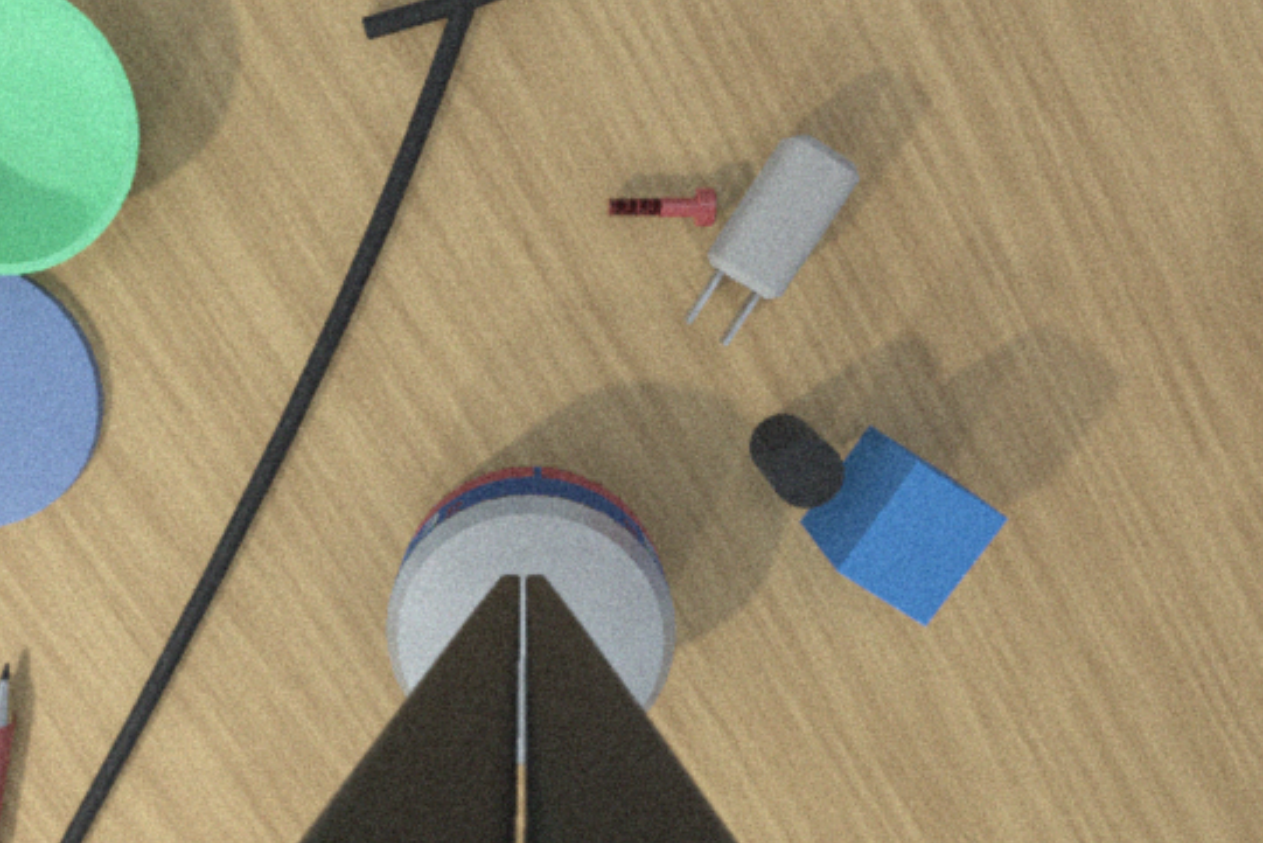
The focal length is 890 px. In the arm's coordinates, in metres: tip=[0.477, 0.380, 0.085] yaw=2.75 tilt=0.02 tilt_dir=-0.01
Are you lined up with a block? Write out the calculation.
Block: at (902, 526)
Where the gripper would land: (532, 391)
Offset right in the picture ~ 0.102 m
Offset up in the picture ~ -0.028 m
Picture right, in the arm's axes = (cos(yaw), sin(yaw)) = (cos(2.75), sin(2.75)) = (-0.924, 0.382)
Picture up, in the arm's axes = (-sin(yaw), cos(yaw)) = (-0.382, -0.924)
Move = offset right * picture right + offset up * picture up = 0.102 * (-0.924, 0.382) + (-0.028) * (-0.382, -0.924) = (-0.084, 0.065) m
New position = tip + move = (0.477, 0.380) + (-0.084, 0.065) = (0.393, 0.445) m
Distance to move = sqrt((-0.084)**2 + 0.065**2) = 0.106 m
Lined up (within 0.02 m)? 0.106 >= 0.02, so no
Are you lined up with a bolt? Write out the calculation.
Bolt: at (668, 206)
Where the gripper would land: (532, 391)
Offset right in the picture ~ 0.040 m
Offset up in the picture ~ 0.059 m
Picture right, in the arm's axes = (cos(yaw), sin(yaw)) = (cos(2.75), sin(2.75)) = (-0.924, 0.382)
Picture up, in the arm's axes = (-sin(yaw), cos(yaw)) = (-0.382, -0.924)
Move = offset right * picture right + offset up * picture up = 0.040 * (-0.924, 0.382) + 0.059 * (-0.382, -0.924) = (-0.059, -0.039) m
New position = tip + move = (0.477, 0.380) + (-0.059, -0.039) = (0.418, 0.341) m
Distance to move = sqrt((-0.059)**2 + (-0.039)**2) = 0.071 m
Lined up (within 0.02 m)? 0.071 >= 0.02, so no
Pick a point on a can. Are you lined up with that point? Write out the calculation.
Can: at (524, 540)
Where the gripper would land: (532, 391)
Offset right in the picture ~ -0.002 m
Offset up in the picture ~ -0.035 m
Picture right, in the arm's axes = (cos(yaw), sin(yaw)) = (cos(2.75), sin(2.75)) = (-0.924, 0.382)
Picture up, in the arm's axes = (-sin(yaw), cos(yaw)) = (-0.382, -0.924)
Move = offset right * picture right + offset up * picture up = -0.002 * (-0.924, 0.382) + (-0.035) * (-0.382, -0.924) = (0.015, 0.032) m
New position = tip + move = (0.477, 0.380) + (0.015, 0.032) = (0.492, 0.412) m
Distance to move = sqrt(0.015**2 + 0.032**2) = 0.035 m
Lined up (within 0.02 m)? 0.035 >= 0.02, so no
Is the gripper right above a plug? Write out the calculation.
Plug: at (778, 223)
Where the gripper would land: (532, 391)
Offset right in the picture ~ 0.068 m
Offset up in the picture ~ 0.054 m
Picture right, in the arm's axes = (cos(yaw), sin(yaw)) = (cos(2.75), sin(2.75)) = (-0.924, 0.382)
Picture up, in the arm's axes = (-sin(yaw), cos(yaw)) = (-0.382, -0.924)
Move = offset right * picture right + offset up * picture up = 0.068 * (-0.924, 0.382) + 0.054 * (-0.382, -0.924) = (-0.083, -0.024) m
New position = tip + move = (0.477, 0.380) + (-0.083, -0.024) = (0.394, 0.356) m
Distance to move = sqrt((-0.083)**2 + (-0.024)**2) = 0.086 m
Lined up (within 0.02 m)? 0.086 >= 0.02, so no
